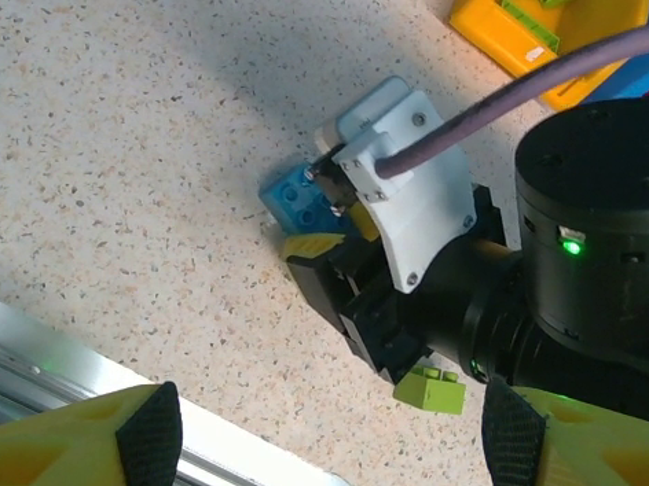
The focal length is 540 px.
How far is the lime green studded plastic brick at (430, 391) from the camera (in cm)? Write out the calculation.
Physical span ≈ 2.5 cm
Opposite edges: (426, 409), (436, 369)
Span in pixels = √((436 - 426)² + (409 - 369)²) = 41 px
Distance from the camera = focal length · physical span / span in pixels = 540 · 2.5 / 41 = 32.9 cm
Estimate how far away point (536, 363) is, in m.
0.19
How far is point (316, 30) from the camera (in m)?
0.34
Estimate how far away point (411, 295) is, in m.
0.23
